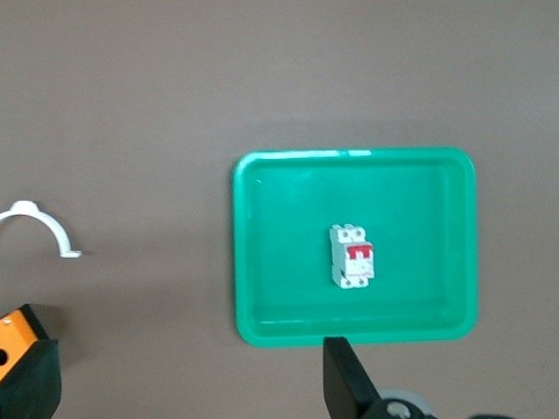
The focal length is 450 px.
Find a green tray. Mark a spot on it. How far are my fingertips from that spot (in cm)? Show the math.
Where the fingertips would meet: at (191, 346), depth ≈ 16.4 cm
Green tray: at (409, 195), depth ≈ 63.2 cm
Ahead = object depth - fingertip depth = 63.2 - 16.4 = 46.8 cm
Right of the fingertips ≈ 27.8 cm
Down from the fingertips ≈ -4.2 cm
Straight-line distance = √(ahead² + right² + down²) = √(46.8² + 27.8² + (-4.2)²) = 54.6 cm
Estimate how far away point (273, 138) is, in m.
0.624
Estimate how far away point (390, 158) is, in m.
0.607
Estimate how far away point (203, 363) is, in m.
0.624
